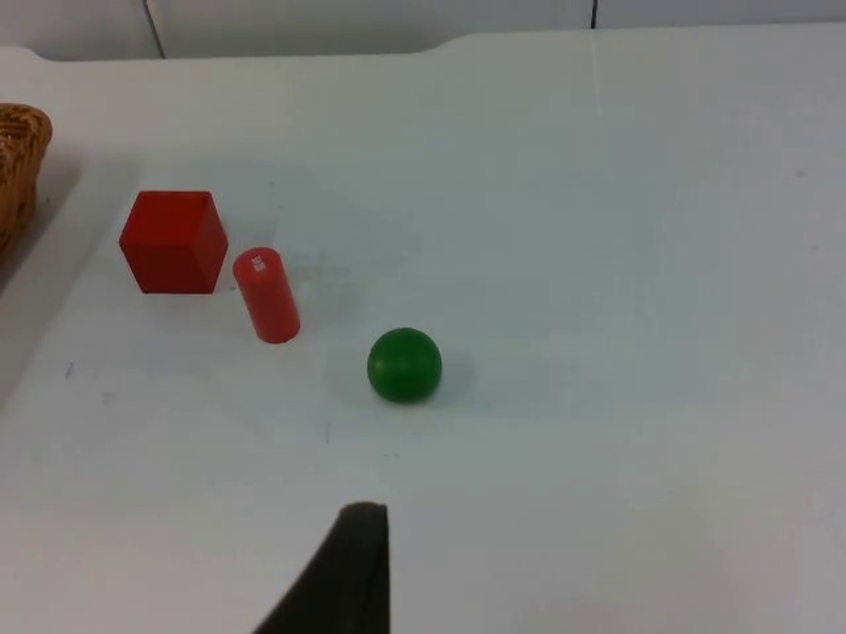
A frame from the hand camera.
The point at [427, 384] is 2 cm above the table.
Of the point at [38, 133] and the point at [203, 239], the point at [38, 133] is higher.
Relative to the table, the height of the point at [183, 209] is 5 cm.
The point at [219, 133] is 0 cm above the table.
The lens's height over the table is 39 cm.
